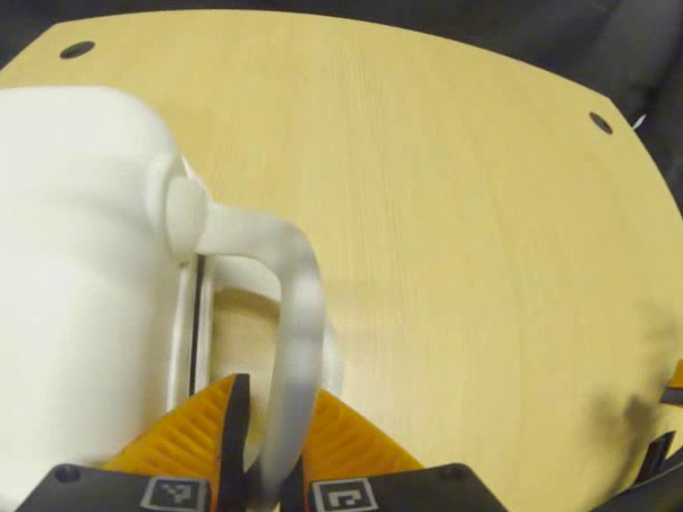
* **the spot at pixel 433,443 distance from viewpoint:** 10 inches
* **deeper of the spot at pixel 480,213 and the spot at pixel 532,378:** the spot at pixel 480,213
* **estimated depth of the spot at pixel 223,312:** 10 inches
